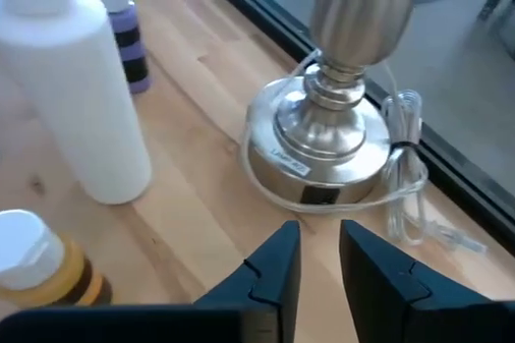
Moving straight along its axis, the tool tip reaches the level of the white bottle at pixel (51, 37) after 0.057 meters.
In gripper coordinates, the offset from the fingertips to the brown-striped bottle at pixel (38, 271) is 0.113 meters to the left, 0.023 meters down and 0.013 meters forward.
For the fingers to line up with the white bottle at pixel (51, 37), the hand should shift 0.115 meters to the left.
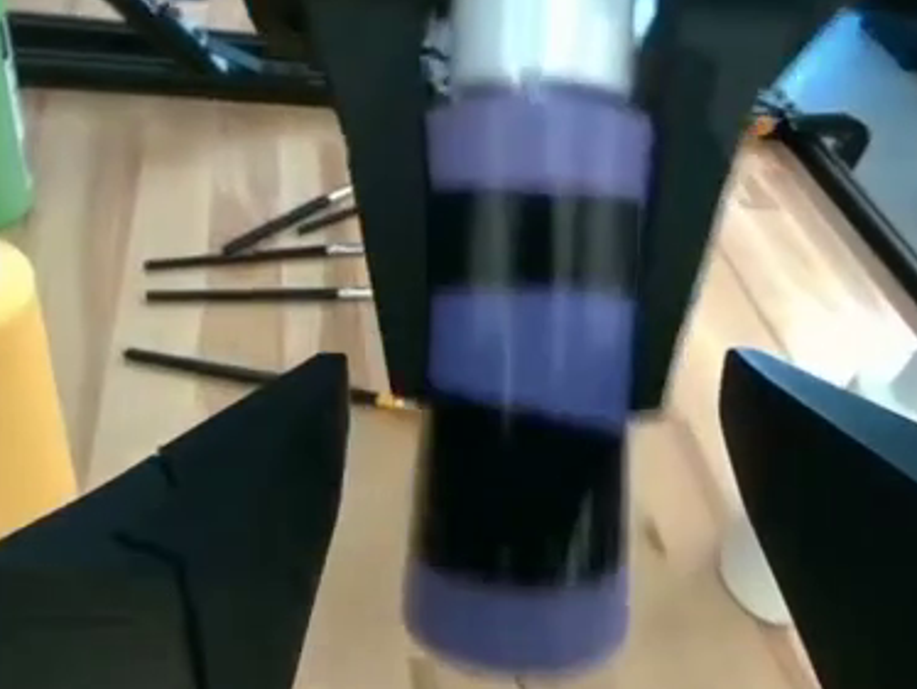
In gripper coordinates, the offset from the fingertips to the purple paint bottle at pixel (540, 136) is 0.003 meters to the left, 0.035 meters up and 0.003 meters forward.
